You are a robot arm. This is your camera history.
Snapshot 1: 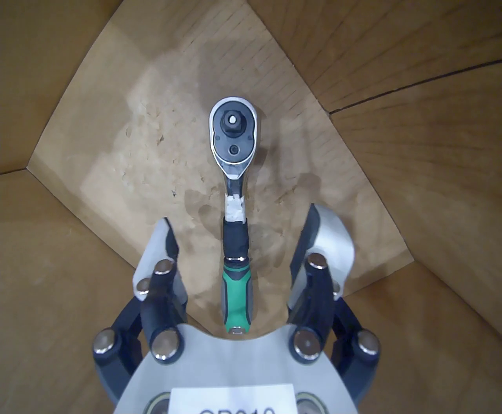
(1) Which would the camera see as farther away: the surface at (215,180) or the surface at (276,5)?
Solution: The surface at (215,180), I'd say.
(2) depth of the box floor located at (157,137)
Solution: Close to 150mm.
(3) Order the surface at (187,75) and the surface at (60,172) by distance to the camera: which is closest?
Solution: Pretty sure it's the surface at (187,75).
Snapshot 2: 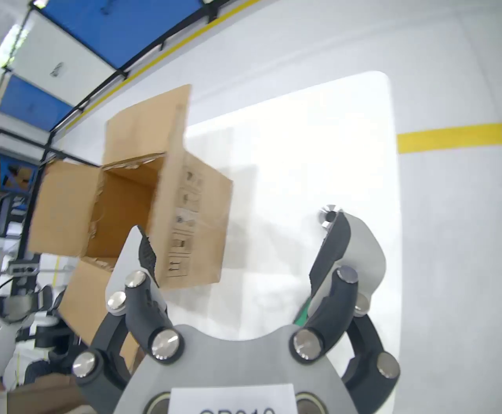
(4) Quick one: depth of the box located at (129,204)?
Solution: Close to 556mm.
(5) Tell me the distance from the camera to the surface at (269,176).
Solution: 410mm or so.
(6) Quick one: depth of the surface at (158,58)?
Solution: Roughly 2084mm.
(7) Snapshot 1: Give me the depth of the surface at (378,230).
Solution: The depth is 165mm.
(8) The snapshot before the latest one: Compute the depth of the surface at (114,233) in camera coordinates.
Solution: That's 180mm.
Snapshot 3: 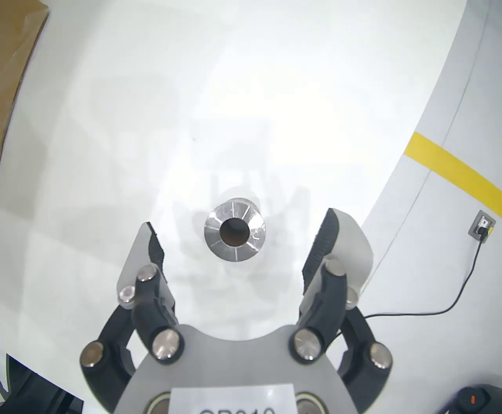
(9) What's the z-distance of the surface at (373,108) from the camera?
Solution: Somewhere near 145mm.
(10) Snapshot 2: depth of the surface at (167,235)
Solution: Its depth is about 303mm.
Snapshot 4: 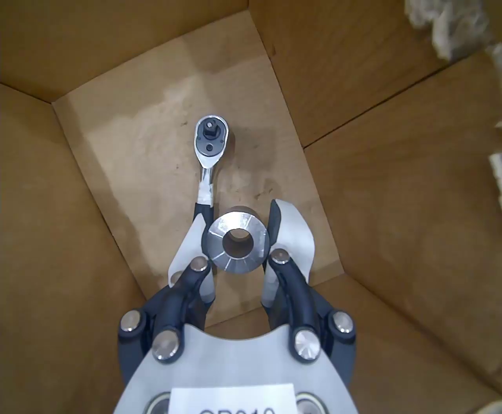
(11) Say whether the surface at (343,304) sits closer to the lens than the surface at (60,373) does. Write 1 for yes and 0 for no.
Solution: 0
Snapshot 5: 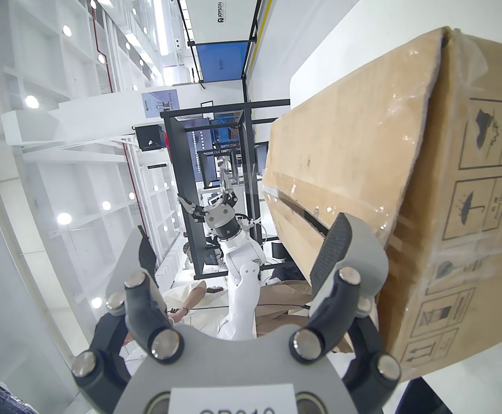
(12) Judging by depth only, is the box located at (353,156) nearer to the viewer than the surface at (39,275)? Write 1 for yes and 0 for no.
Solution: 1
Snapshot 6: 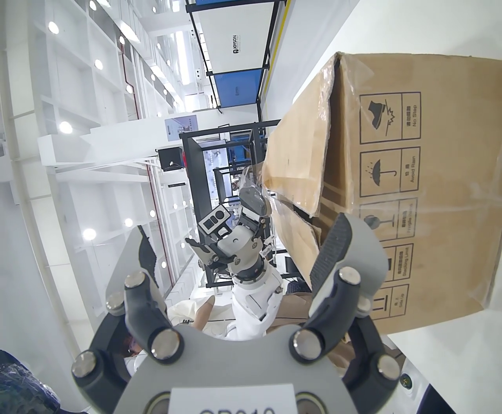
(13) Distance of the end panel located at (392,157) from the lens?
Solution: About 136mm.
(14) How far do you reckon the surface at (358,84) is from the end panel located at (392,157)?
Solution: My estimate is 58mm.
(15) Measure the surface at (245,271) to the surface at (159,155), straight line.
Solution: Estimated: 3857mm.
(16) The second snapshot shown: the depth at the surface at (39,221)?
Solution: That's 422mm.
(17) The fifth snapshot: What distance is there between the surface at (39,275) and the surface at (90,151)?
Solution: Just about 2559mm.
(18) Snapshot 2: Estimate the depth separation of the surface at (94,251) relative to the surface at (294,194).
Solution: 100mm.
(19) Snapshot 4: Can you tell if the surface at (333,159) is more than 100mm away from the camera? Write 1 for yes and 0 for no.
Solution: 1
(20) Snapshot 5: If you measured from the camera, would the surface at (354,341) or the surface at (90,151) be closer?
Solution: The surface at (354,341) is closer.
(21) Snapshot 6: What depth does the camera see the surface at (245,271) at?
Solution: Maybe 331mm.
